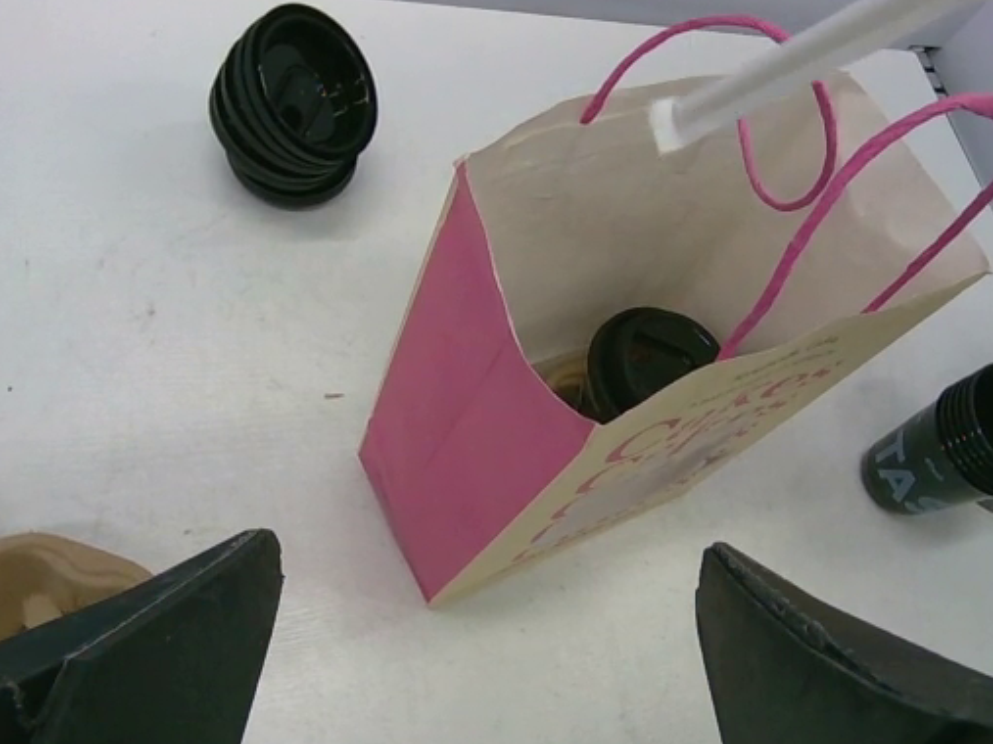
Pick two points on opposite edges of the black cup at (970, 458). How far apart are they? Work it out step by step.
True size ~ 7.5 cm
Edge pixels: (946, 391), (984, 496)
Size in pixels = sqrt((984 - 946)**2 + (496 - 391)**2) = 112 px
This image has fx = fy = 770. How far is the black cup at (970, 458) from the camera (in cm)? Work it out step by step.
Distance = focal length * true size / size in pixels = 770 * 7.5 / 112 = 51.6 cm
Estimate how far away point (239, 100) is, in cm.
44.5
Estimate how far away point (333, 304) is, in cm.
52.0
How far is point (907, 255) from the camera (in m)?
0.341
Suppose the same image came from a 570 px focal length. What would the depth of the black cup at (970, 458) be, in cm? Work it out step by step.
Distance = focal length * true size / size in pixels = 570 * 7.5 / 112 = 38.2 cm
